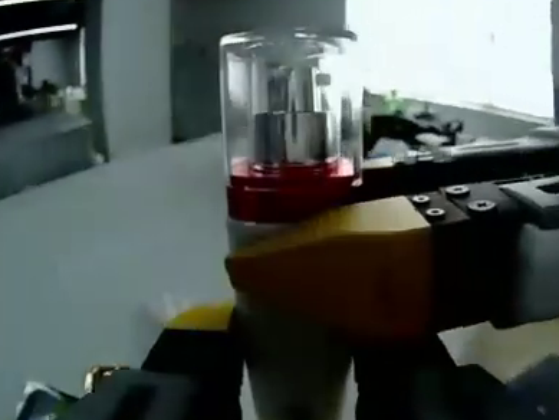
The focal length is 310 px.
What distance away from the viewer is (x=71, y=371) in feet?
0.957

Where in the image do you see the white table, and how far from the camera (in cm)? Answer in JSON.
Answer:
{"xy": [55, 278], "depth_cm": 44.6}

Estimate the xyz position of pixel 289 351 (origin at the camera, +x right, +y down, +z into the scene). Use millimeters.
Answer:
(3, 46, 90)

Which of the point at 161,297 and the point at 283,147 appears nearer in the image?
the point at 283,147

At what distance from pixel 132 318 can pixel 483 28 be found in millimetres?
2306

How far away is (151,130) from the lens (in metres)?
2.705

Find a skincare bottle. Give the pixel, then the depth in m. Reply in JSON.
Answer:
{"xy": [292, 127], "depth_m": 0.072}

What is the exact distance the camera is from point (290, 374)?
0.304 feet

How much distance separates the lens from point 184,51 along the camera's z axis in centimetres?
291.1

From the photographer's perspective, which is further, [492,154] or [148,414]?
[492,154]

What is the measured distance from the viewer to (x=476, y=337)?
348 mm

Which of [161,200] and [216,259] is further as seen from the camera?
[161,200]

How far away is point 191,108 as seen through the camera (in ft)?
10.433

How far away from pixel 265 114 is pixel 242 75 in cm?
1.1

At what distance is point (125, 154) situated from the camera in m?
2.562

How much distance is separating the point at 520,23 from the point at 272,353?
2289mm

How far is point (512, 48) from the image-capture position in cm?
134.9

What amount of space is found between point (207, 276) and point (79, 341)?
0.798 ft

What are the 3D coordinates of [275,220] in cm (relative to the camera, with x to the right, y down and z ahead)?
(-0.1, 0.3, 7.7)

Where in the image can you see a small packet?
(38, 419)
